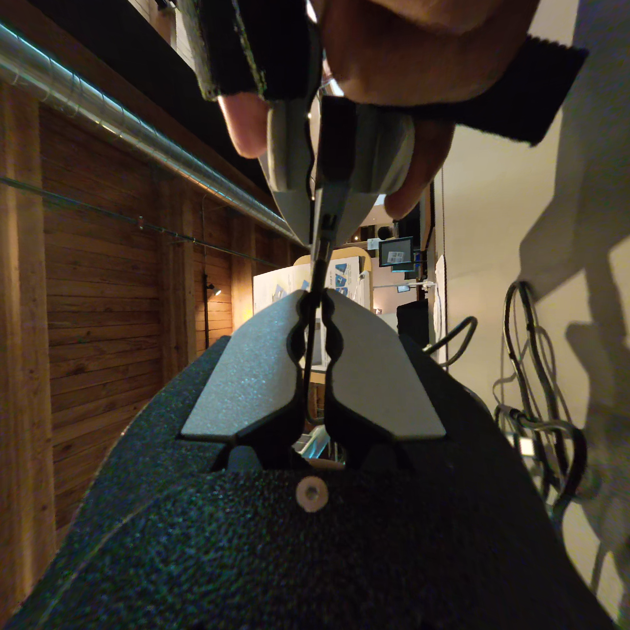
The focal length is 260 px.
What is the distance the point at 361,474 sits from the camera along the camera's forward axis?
0.054 meters

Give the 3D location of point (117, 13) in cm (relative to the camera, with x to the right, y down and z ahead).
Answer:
(-117.7, -179.8, 157.9)

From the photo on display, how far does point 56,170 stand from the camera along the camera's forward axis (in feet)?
6.835

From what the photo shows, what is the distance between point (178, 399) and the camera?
7.2 centimetres

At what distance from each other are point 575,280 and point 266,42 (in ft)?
0.411

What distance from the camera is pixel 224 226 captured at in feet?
13.059

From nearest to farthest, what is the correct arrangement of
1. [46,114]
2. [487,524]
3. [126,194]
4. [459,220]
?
[487,524] → [459,220] → [46,114] → [126,194]

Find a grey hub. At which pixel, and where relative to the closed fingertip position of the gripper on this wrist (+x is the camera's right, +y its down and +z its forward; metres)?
(329, 204), offset (0.006, -0.033, -0.043)

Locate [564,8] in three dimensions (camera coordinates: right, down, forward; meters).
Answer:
(0.095, -0.117, 0.100)

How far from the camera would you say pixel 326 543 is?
1.73 inches

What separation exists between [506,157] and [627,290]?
0.431ft

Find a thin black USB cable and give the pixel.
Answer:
(308, 358)

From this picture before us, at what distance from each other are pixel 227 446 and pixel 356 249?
604 mm

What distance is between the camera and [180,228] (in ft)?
9.184

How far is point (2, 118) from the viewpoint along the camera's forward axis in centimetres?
159.7

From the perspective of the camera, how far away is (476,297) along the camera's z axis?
0.246 metres

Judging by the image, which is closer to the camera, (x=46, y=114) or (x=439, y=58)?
(x=439, y=58)

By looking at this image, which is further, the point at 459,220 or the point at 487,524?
the point at 459,220

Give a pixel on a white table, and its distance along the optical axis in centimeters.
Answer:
[494, 221], 18.9 centimeters

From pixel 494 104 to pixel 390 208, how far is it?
3.9cm
